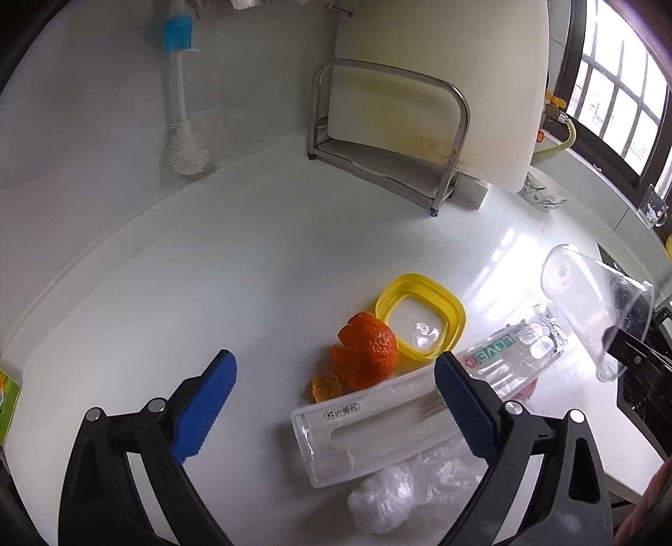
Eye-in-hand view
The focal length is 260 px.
Determine whether the surface at <501, 224> is positioned farther from the camera than the surface at <288, 476>.

Yes.

Which sits further from the lens, the surface at <232, 418> or the surface at <414, 186>?

The surface at <414, 186>.

Work out which of the surface at <313, 471> and the surface at <459, 345> is closer to the camera.

The surface at <313, 471>.

From the surface at <288, 476>, how far is the surface at <313, 471>?

2.5 centimeters.

depth of the surface at <500, 212>

34.5 centimeters.

Find the distance between the surface at <500, 212> and the surface at <414, 186>.

17.1 centimeters.

Q: distance between the surface at <501, 224> and the surface at <232, 418>?

40.6 centimeters.

